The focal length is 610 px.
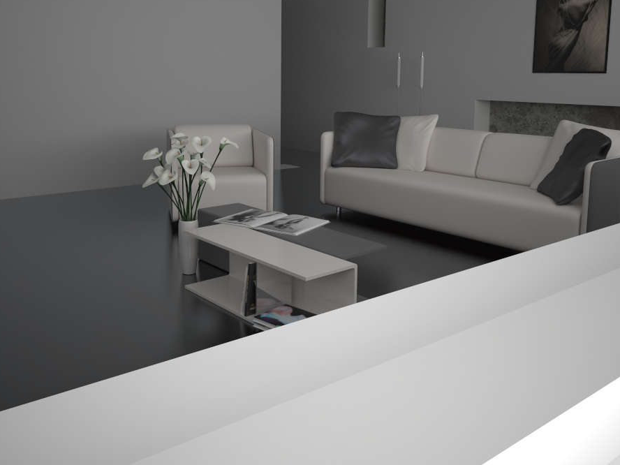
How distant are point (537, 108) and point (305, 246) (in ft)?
14.5

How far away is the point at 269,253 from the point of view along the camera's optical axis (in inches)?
112

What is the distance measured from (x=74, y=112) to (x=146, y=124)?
28.9 inches

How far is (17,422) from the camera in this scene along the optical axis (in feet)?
1.55

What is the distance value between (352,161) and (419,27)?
2.99 metres

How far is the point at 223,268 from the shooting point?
3.59 metres

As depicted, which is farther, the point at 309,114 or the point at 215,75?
the point at 309,114

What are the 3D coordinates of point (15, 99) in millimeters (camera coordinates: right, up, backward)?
(-2604, 1171, -5308)

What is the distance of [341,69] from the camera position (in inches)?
325

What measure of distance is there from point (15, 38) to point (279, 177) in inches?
115

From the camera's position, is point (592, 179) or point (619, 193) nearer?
point (592, 179)

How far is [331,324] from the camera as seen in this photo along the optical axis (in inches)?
25.9

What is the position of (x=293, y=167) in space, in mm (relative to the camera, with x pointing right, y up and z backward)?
(-201, 800, -7490)

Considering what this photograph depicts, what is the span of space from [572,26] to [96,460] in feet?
20.5

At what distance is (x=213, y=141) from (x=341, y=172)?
1083mm

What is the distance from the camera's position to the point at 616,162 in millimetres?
3609

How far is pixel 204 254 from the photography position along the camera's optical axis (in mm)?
3728

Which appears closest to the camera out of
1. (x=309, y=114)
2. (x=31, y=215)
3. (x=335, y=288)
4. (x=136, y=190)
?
(x=335, y=288)

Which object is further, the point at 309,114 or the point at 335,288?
the point at 309,114

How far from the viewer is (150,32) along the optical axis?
19.5ft

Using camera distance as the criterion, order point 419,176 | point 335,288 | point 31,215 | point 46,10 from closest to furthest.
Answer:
point 335,288 < point 419,176 < point 31,215 < point 46,10

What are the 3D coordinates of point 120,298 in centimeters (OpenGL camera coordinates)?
(-95, -33, -315)

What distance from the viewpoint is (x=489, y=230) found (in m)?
3.96
